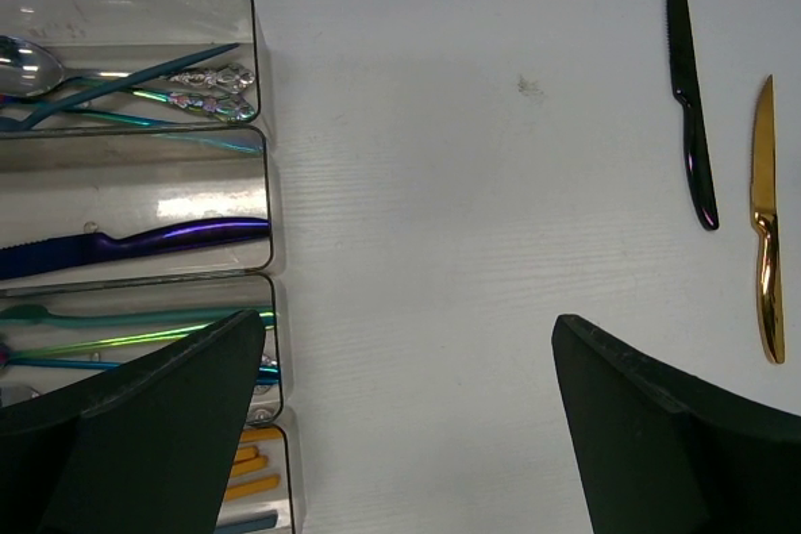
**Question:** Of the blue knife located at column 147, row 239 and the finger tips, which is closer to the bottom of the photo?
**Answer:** The finger tips

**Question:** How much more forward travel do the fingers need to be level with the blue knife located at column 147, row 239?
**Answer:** 0.13 metres

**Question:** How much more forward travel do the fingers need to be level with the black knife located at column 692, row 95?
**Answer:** 0.26 metres

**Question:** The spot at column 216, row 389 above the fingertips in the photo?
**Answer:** No

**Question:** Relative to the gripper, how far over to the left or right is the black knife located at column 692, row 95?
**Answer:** 0.20 metres to the right

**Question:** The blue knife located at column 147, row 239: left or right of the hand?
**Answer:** Left

